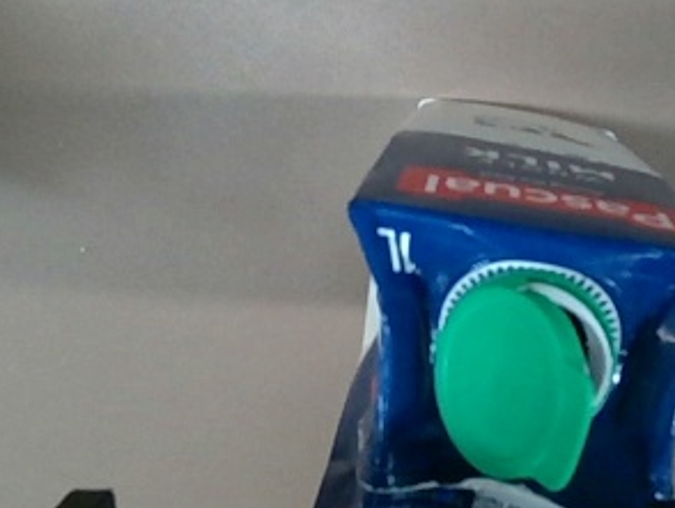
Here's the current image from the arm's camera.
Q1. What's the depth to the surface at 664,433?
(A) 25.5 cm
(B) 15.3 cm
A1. B

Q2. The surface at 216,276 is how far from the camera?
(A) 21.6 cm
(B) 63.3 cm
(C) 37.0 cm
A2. C

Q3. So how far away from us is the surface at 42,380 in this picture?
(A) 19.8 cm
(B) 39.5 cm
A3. B

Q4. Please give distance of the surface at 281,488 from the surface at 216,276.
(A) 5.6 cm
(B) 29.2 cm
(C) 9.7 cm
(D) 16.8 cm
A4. C

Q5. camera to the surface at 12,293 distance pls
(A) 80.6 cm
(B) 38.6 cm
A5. B

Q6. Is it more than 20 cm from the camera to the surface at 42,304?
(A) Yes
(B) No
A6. A

